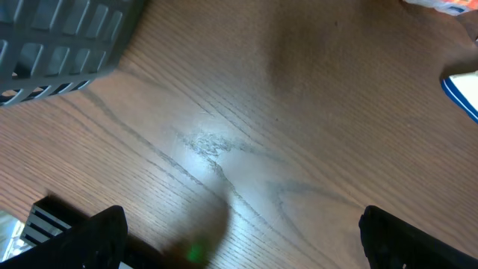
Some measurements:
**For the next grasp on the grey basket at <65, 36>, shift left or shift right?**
The grey basket at <65, 36>? left.

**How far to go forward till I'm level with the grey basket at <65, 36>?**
9.9 centimetres from the fingertips.

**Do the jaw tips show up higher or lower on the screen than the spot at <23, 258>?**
In the shot, the jaw tips appear higher than the spot at <23, 258>.

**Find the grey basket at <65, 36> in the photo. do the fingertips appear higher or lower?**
In the photo, the fingertips appear lower than the grey basket at <65, 36>.

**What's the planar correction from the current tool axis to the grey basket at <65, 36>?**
Move 11.5 centimetres to the left and 6.1 centimetres up.

